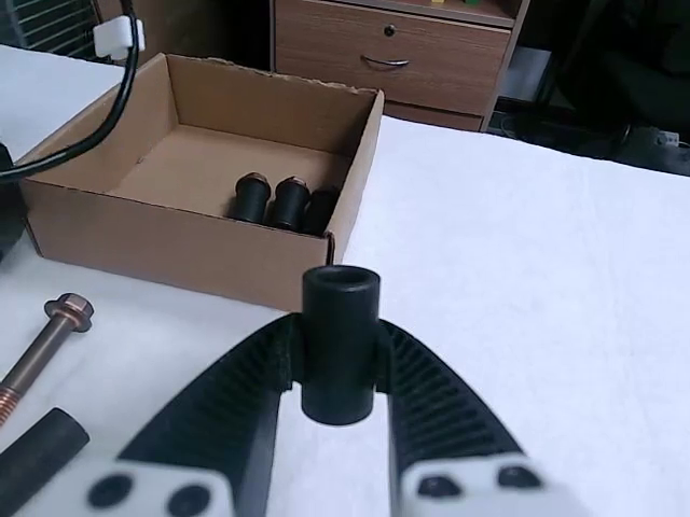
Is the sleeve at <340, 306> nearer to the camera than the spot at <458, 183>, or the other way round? sleeve at <340, 306>
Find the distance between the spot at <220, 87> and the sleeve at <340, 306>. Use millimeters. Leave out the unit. 274
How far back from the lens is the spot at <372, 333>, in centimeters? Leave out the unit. 12.5
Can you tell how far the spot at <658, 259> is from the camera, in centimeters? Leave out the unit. 31.5
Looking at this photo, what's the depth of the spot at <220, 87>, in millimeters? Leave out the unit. 342
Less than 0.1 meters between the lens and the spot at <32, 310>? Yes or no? No
